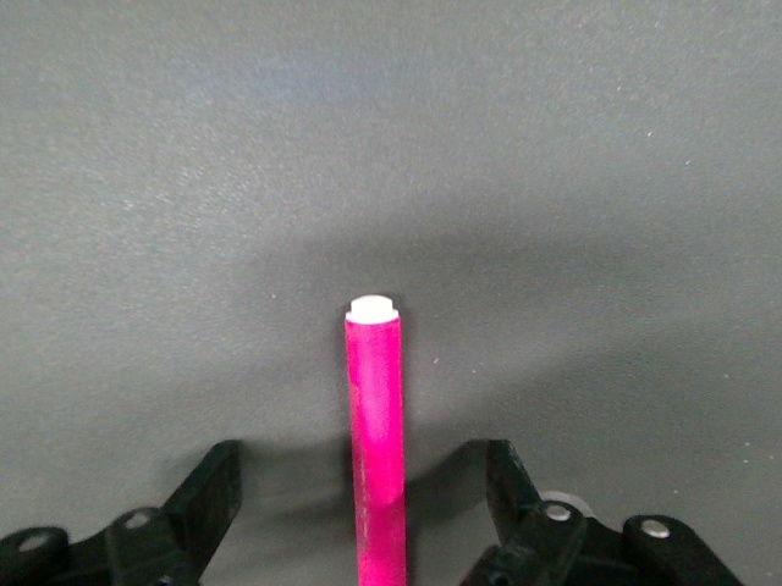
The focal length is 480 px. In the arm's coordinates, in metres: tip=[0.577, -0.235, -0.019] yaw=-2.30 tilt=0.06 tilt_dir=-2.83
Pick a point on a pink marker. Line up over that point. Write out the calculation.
Pink marker: at (375, 427)
Spot straight below the gripper: (365, 477)
Gap right in the picture ≈ 0.004 m
Gap up in the picture ≈ 0.027 m
Picture right, in the arm's axes = (cos(yaw), sin(yaw)) = (cos(-2.30), sin(-2.30)) = (-0.666, -0.746)
Picture up, in the arm's axes = (-sin(yaw), cos(yaw)) = (0.746, -0.666)
Move = gap right · picture right + gap up · picture up = 0.004 · (-0.666, -0.746) + 0.027 · (0.746, -0.666) = (0.017, -0.021) m
Goal = tip + move = (0.577, -0.235) + (0.017, -0.021) = (0.594, -0.256) m
Length of the move = √(0.017² + (-0.021)²) = 0.027 m
Already lined up (within 0.02 m)? 0.027 ≥ 0.02, so no
